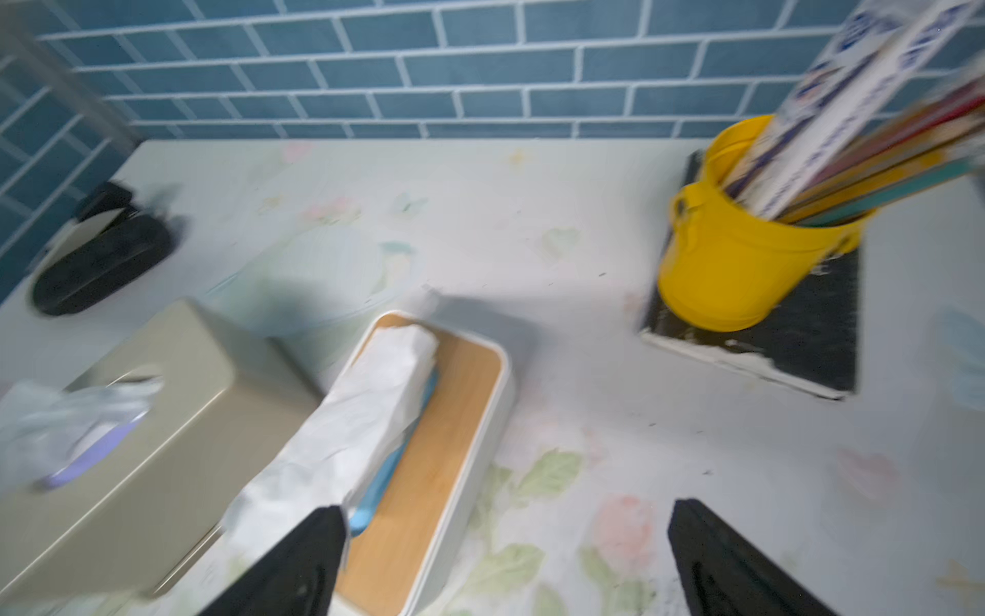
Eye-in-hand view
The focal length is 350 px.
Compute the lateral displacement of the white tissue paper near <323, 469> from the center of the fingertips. Left: 3.7 in.
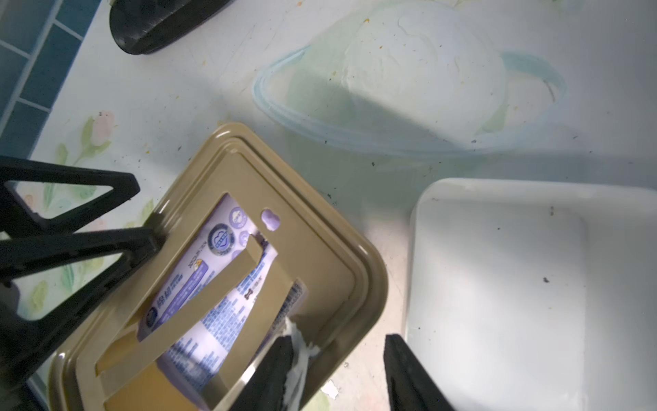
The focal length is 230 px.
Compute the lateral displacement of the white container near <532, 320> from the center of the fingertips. Right: 5.8 in.
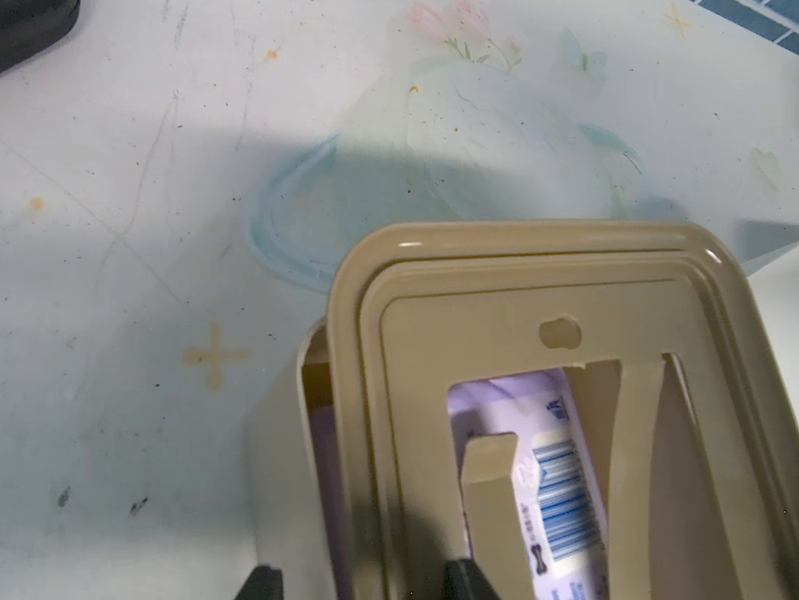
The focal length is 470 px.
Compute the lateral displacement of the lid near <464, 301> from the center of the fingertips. Right: 0.9 in.
